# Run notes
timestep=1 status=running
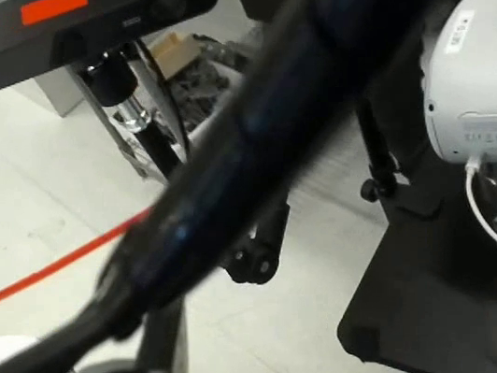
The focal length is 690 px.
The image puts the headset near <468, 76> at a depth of 0.57 metres.
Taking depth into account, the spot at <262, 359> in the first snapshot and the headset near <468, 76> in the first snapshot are 1.11 metres apart.
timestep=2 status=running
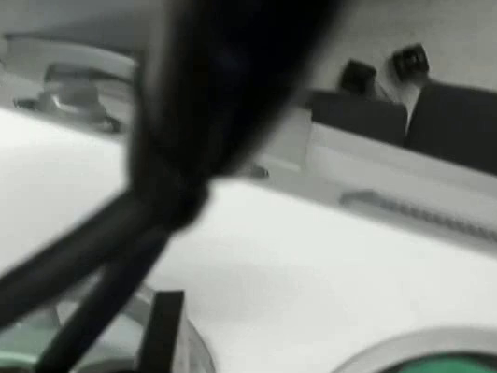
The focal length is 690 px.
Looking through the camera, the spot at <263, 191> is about 0.30 metres away.
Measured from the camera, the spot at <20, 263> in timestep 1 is 2.06 metres away.
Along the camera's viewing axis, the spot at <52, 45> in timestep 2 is 0.42 metres out.
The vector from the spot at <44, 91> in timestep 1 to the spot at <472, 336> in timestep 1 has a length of 2.25 metres.
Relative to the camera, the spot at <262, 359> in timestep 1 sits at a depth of 1.55 metres.
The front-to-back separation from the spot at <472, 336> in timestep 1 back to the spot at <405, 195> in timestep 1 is 0.11 metres.
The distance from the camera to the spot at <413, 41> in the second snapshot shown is 1.15 metres.
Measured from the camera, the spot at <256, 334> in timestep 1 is 1.60 metres away.
